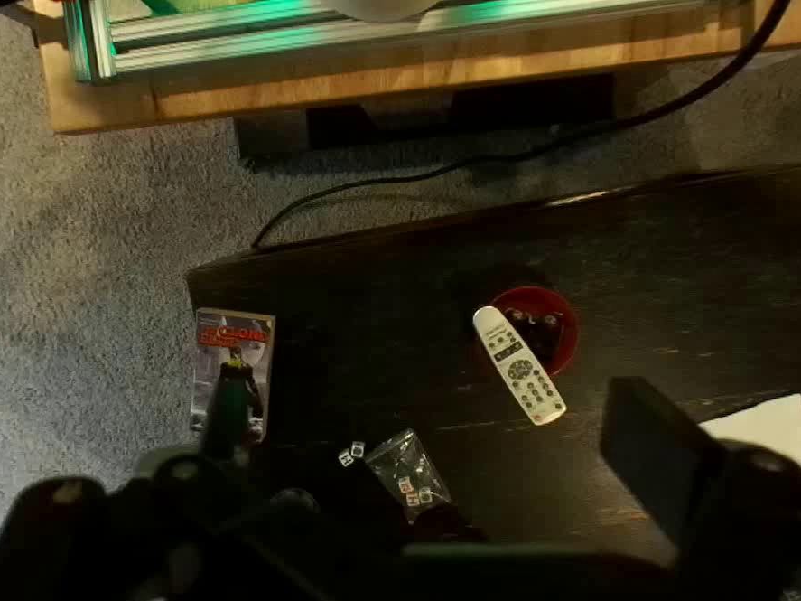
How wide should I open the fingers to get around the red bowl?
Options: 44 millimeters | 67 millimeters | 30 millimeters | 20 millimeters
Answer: 67 millimeters
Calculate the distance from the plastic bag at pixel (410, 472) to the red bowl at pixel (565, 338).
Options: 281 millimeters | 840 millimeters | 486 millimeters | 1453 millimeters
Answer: 281 millimeters
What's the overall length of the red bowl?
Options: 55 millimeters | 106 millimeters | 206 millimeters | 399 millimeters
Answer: 106 millimeters
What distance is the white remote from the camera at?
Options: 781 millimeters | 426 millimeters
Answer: 781 millimeters
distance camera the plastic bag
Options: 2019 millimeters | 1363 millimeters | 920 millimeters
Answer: 920 millimeters
